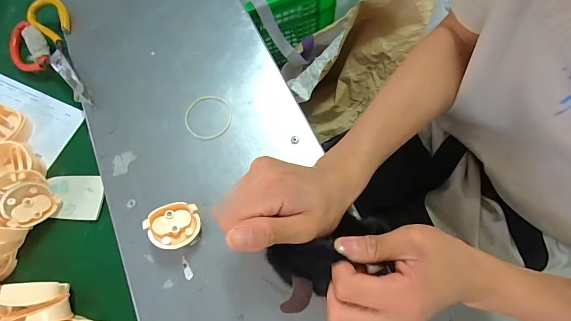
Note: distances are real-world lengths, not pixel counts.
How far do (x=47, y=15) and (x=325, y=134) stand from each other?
0.564m

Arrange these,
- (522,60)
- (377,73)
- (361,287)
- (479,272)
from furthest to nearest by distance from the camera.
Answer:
(377,73), (522,60), (479,272), (361,287)

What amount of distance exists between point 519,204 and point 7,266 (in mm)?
569

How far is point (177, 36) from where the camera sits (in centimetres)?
41.6

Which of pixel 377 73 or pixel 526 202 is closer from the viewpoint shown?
pixel 526 202

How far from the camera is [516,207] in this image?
1.192ft

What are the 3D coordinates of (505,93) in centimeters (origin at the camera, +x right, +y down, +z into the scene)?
(23.0, -7.0, 33.4)

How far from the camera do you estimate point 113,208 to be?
348 mm

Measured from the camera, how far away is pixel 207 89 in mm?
388

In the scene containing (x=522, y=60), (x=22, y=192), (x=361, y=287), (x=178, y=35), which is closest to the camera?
(x=361, y=287)

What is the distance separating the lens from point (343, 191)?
284 millimetres

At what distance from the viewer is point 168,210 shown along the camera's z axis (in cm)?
32.5

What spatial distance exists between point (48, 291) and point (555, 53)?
1.679 ft

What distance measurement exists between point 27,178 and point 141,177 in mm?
128

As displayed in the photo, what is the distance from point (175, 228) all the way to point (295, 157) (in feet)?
0.469

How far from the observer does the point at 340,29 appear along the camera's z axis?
2.410 feet

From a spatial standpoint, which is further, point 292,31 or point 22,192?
point 292,31

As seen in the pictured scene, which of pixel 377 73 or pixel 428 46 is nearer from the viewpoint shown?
pixel 428 46

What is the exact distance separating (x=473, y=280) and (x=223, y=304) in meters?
0.219

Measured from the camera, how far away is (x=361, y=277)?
0.754 feet

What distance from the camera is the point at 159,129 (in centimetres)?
37.5

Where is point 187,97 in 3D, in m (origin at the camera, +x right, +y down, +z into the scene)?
(-0.119, -0.077, 0.386)

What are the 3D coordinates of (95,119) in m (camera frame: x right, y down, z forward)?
(-0.226, -0.048, 0.381)
